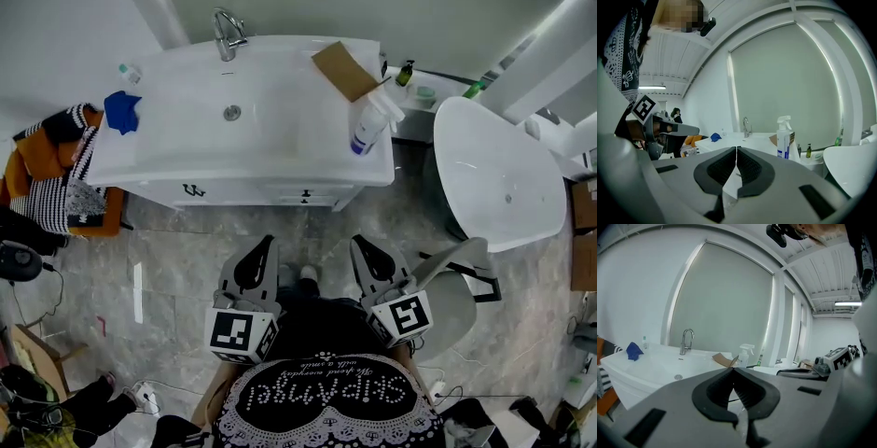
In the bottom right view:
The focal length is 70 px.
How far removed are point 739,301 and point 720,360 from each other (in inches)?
33.78

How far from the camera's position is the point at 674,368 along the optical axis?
0.401 meters

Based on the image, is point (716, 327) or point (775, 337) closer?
point (716, 327)

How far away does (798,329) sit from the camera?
1.723 meters

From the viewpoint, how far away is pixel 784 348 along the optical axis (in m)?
1.732

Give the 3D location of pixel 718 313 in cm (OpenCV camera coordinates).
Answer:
(-23.7, -29.9, 90.1)

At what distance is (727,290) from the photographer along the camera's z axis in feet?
2.988

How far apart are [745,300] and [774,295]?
77.2 cm

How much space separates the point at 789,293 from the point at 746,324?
1.805m

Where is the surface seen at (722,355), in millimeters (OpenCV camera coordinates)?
(-152, 208, 749)

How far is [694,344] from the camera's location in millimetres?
806

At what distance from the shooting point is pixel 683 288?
25.60 inches

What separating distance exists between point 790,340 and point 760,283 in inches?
67.48

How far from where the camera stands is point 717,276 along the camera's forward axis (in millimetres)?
813

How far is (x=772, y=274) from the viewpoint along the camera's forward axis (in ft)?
4.225

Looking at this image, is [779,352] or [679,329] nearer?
[679,329]

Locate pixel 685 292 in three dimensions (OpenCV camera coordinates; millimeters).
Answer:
(-620, -536, 676)

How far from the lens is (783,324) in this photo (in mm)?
1588

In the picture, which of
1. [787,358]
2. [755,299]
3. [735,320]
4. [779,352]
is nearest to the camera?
[735,320]

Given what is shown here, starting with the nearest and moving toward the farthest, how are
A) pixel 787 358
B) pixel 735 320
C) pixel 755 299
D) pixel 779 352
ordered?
pixel 735 320 < pixel 755 299 < pixel 779 352 < pixel 787 358

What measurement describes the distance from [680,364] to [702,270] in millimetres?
1162

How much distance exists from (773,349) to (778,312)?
0.688 m
